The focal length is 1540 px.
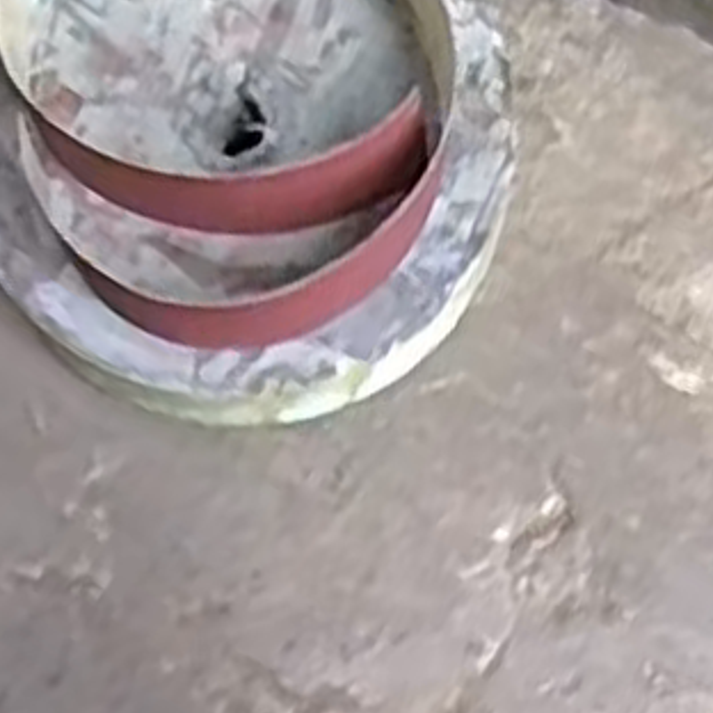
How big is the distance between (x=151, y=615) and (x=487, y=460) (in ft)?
0.352

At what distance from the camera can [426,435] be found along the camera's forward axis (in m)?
0.451

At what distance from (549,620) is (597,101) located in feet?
0.537

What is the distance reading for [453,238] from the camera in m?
0.429

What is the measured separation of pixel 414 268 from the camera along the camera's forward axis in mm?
425

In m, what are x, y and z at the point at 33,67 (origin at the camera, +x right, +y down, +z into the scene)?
(-0.092, -0.081, 0.442)

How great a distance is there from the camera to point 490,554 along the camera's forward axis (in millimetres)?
441

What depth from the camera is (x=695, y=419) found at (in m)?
0.452

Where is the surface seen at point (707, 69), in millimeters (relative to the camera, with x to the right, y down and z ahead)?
(111, -90, 490)

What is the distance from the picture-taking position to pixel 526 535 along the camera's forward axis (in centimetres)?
44.3

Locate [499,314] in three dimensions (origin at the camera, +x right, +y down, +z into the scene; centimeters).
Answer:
(4.3, -1.2, 46.2)

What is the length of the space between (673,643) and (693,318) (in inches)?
3.84

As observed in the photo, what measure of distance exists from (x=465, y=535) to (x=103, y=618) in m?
0.107

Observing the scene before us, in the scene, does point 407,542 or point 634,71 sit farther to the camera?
point 634,71

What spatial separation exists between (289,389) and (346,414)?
1.51 inches

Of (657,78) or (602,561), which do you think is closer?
(602,561)

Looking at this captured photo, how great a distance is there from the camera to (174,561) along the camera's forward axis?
1.450 ft

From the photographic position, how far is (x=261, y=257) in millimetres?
430

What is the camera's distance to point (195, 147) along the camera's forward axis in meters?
0.437

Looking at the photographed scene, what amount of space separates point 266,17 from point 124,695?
19.8 centimetres
